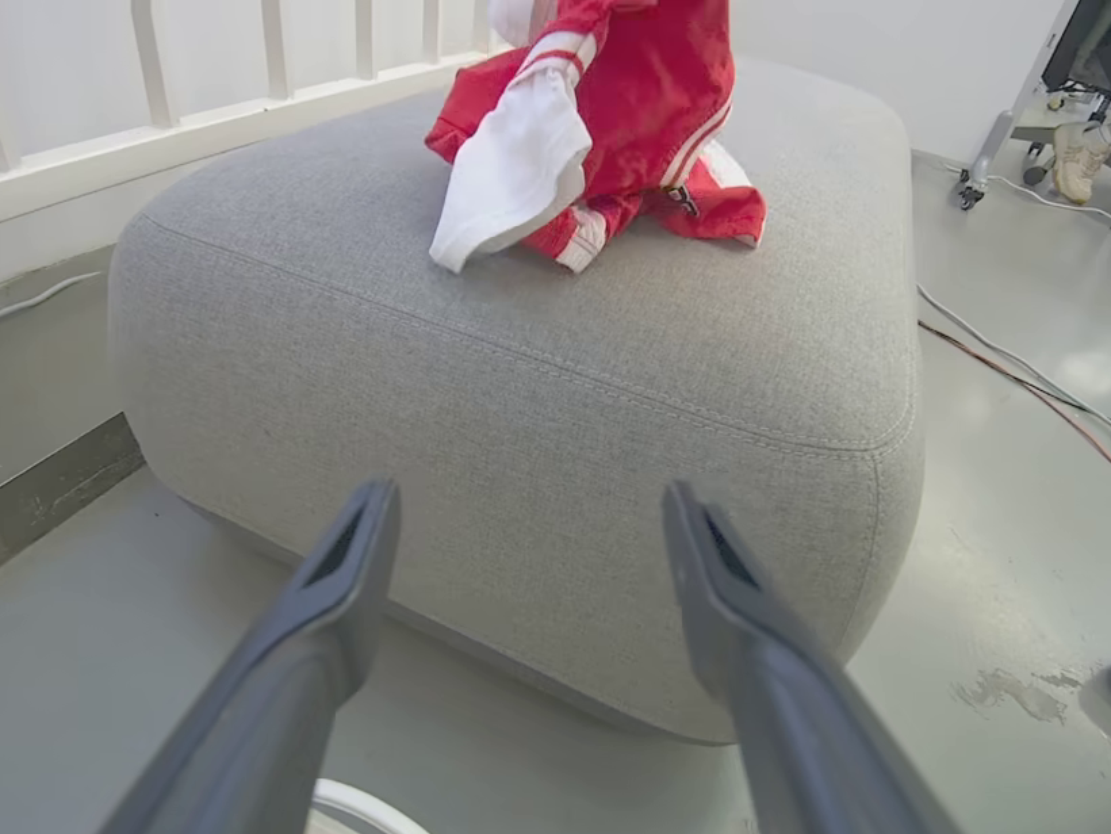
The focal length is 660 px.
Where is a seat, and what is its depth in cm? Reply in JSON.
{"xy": [521, 377], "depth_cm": 34.2}
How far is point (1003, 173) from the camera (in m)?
2.110
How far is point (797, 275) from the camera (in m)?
0.393
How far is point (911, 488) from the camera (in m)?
0.339
